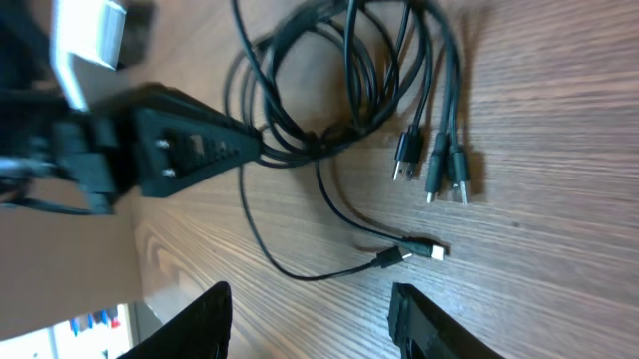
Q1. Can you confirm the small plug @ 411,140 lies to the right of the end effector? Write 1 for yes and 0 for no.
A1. 1

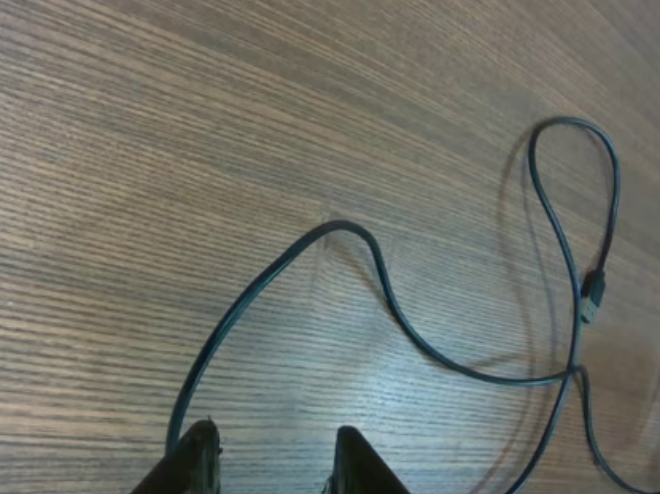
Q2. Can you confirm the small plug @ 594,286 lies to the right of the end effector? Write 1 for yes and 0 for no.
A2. 1

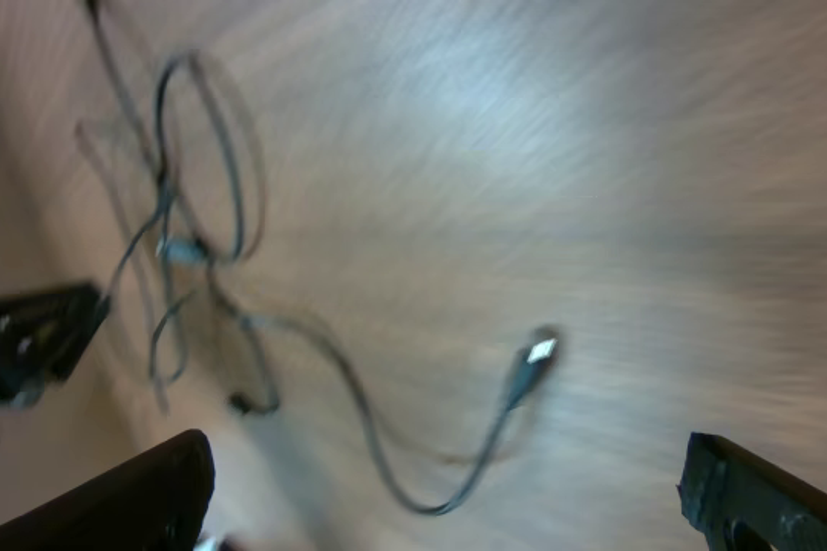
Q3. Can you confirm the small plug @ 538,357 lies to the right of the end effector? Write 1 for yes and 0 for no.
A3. 1

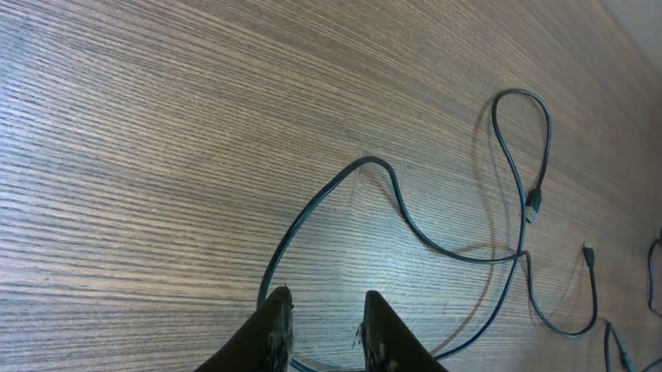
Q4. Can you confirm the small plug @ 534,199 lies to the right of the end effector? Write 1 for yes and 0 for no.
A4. 1

